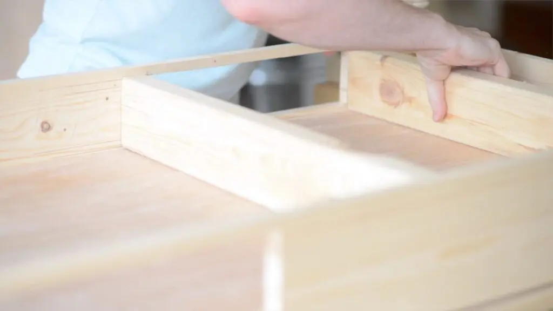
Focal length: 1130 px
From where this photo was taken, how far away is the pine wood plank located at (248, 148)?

approx. 124.2 centimeters

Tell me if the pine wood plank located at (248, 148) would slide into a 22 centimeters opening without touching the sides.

yes

